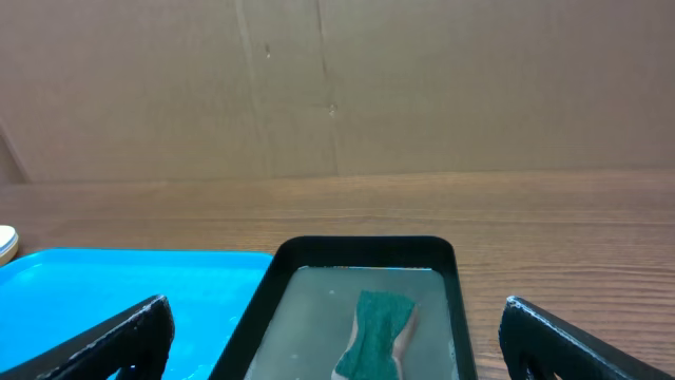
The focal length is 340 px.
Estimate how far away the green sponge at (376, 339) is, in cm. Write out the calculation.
Actual size ≈ 4.5 cm
Opposite edges: (352, 334), (406, 346)
Size in pixels = √((406 - 352)² + (346 - 334)²) = 55 px
Depth = focal length · actual size / size in pixels = 340 · 4.5 / 55 = 27.8 cm
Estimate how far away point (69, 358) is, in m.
0.061
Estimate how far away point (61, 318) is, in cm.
38.1
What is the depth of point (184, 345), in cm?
32.3
